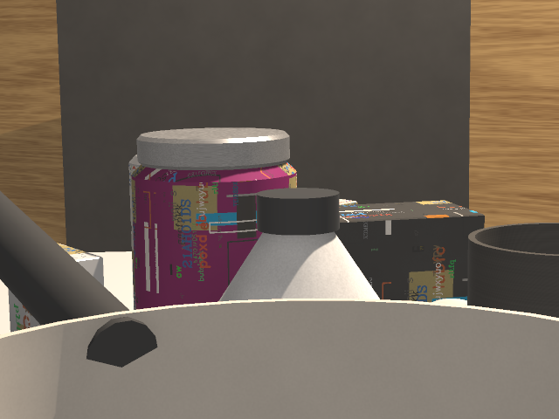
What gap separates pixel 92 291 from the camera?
1.081ft

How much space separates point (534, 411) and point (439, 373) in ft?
0.093

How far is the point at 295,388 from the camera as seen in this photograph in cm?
33.0

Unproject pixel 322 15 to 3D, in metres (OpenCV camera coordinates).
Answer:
(0.077, -0.346, 2.015)

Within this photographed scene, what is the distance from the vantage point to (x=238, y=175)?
1.759 feet

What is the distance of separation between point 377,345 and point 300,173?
68.20 inches

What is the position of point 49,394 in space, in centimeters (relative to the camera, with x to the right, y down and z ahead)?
(-6.1, 4.9, 30.1)

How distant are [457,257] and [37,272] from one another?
1.281 ft

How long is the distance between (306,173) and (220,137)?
1514 mm

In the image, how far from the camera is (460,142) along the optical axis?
2.057m

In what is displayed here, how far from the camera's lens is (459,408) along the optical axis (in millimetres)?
319

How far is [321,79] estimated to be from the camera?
2.031 meters

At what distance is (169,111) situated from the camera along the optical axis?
2029 millimetres

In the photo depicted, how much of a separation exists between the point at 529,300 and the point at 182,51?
1.603m

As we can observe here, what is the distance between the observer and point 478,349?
0.314 meters

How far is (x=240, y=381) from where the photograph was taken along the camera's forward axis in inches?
12.90

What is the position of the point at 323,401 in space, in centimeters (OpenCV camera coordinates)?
(1.3, 5.6, 32.9)
